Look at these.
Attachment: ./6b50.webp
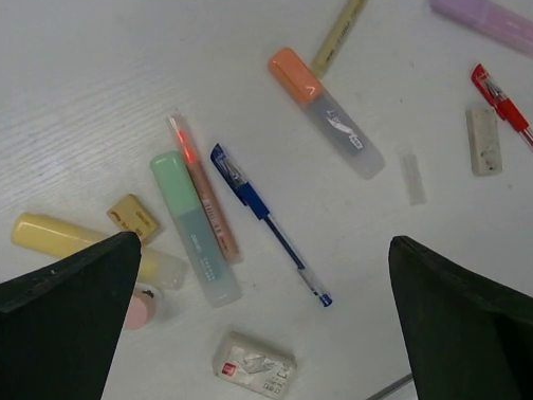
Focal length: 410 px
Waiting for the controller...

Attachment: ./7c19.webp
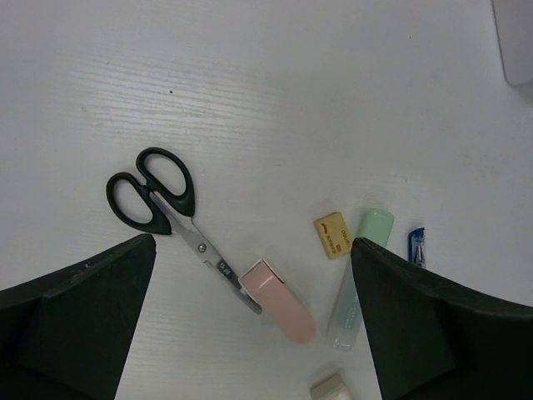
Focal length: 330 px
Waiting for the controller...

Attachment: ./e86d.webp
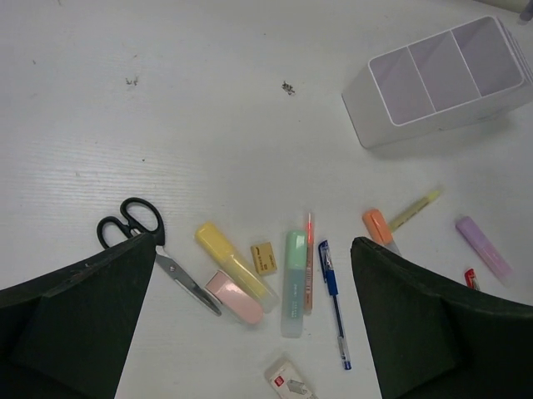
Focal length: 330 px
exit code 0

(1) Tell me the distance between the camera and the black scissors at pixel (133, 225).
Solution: Roughly 34 cm.
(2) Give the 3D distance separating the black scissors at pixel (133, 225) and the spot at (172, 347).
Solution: Roughly 13 cm.
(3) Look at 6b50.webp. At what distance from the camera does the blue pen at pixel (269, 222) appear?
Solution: Roughly 31 cm.
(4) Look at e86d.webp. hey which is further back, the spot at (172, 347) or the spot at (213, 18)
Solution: The spot at (213, 18).
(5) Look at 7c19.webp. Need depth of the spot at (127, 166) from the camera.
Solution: Roughly 25 cm.
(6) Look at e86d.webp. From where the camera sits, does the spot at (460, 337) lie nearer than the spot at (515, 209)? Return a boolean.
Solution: True
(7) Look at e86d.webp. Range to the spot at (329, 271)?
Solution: Roughly 39 cm.
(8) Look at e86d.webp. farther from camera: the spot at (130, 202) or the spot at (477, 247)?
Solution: The spot at (477, 247).
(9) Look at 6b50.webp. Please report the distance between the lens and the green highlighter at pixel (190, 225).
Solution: Roughly 30 cm.
